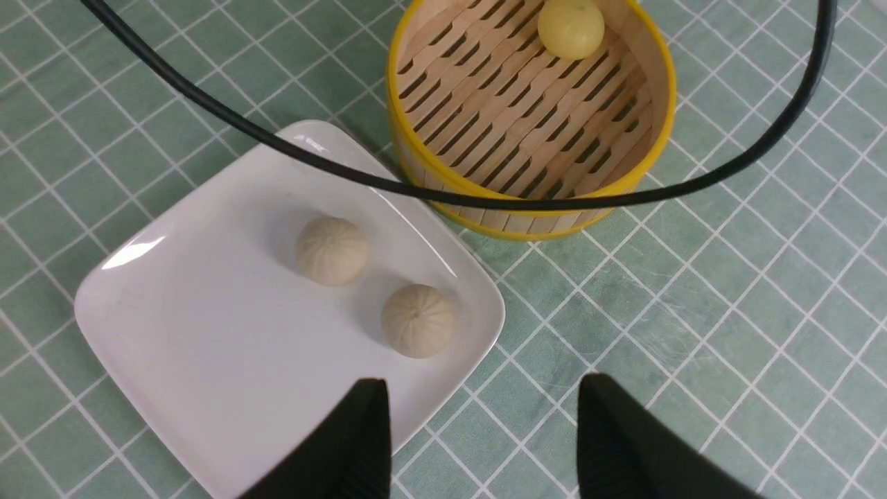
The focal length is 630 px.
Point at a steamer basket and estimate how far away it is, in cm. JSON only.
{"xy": [522, 123], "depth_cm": 51.2}
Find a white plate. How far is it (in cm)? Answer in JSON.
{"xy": [235, 347], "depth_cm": 45.8}
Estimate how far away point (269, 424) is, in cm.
44.4
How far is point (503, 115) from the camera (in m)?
0.513
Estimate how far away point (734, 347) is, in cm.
49.3
